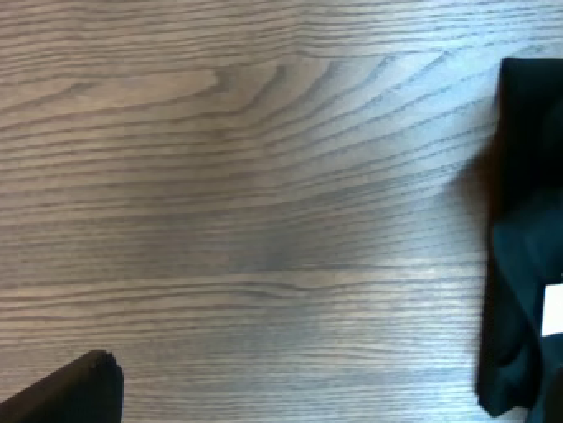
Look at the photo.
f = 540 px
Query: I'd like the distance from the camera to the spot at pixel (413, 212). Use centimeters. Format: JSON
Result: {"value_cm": 31.3}
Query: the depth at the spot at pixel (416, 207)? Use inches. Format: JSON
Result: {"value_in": 12.3}
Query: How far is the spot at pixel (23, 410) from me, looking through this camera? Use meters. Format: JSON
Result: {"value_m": 0.074}
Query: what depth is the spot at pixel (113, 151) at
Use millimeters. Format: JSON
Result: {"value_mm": 330}
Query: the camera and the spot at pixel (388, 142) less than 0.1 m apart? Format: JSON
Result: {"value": false}
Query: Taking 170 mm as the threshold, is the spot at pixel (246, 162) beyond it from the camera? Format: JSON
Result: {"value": true}
